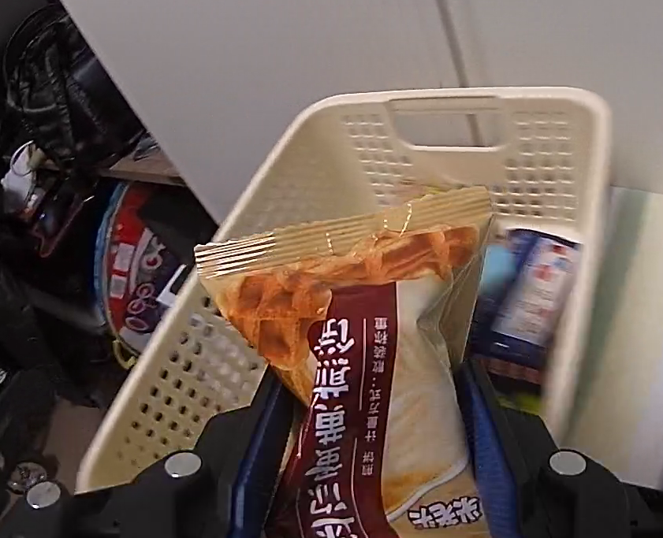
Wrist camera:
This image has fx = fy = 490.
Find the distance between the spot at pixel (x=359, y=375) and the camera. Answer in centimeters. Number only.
9.5

